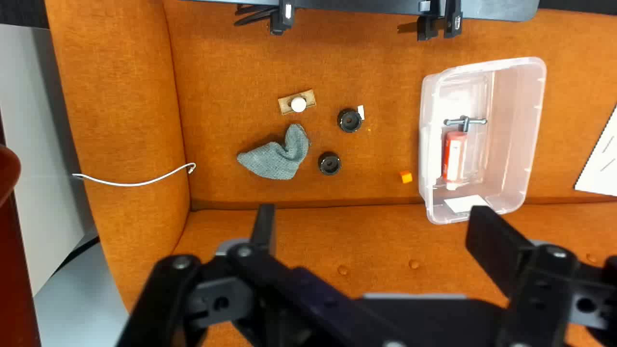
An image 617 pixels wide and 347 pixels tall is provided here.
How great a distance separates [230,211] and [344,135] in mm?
391

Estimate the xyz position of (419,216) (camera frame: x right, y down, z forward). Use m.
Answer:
(0.344, 0.127, 1.102)

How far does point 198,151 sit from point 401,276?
0.62m

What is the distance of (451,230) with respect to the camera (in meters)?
1.06

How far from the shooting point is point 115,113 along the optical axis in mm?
709

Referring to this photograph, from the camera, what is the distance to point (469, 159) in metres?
1.14

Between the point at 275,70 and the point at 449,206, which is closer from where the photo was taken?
the point at 275,70

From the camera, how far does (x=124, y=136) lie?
2.387ft

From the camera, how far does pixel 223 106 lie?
895mm

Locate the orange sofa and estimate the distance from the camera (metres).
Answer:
[226,86], 0.877 metres

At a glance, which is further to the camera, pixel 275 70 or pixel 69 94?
pixel 275 70

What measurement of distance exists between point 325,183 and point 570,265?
0.93m

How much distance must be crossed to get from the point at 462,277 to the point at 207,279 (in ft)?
3.13

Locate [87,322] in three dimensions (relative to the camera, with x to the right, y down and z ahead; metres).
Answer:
(-0.554, 0.368, 0.888)

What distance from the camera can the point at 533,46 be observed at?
3.124 ft

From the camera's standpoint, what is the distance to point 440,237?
3.404 ft

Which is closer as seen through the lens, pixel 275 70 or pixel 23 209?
pixel 23 209

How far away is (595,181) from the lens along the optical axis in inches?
44.20
